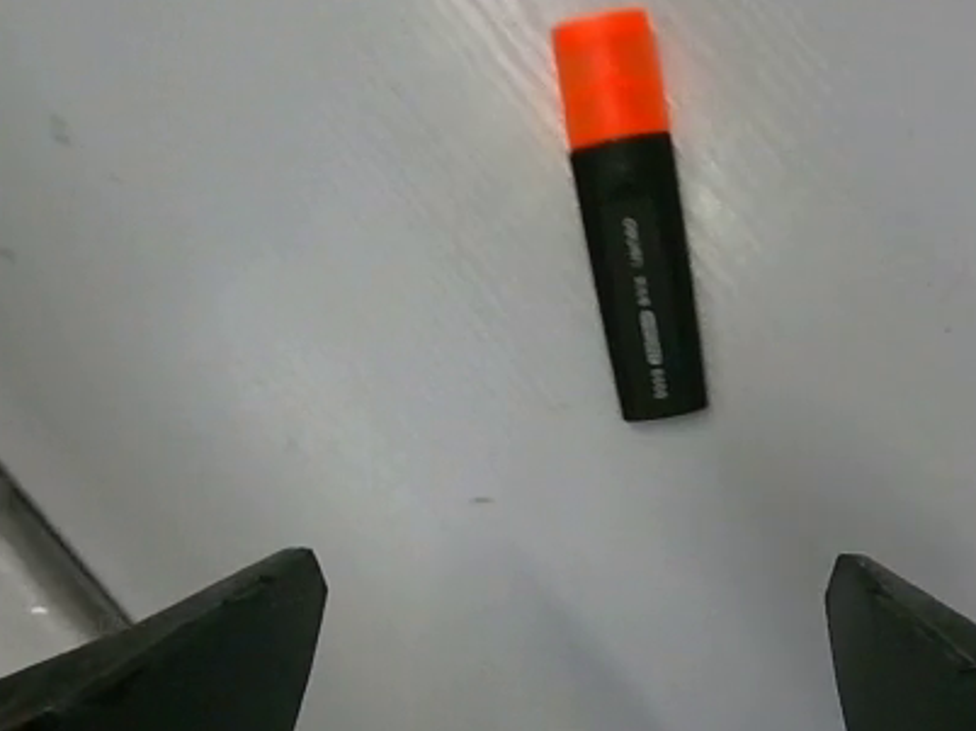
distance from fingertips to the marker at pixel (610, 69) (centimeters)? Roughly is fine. 15
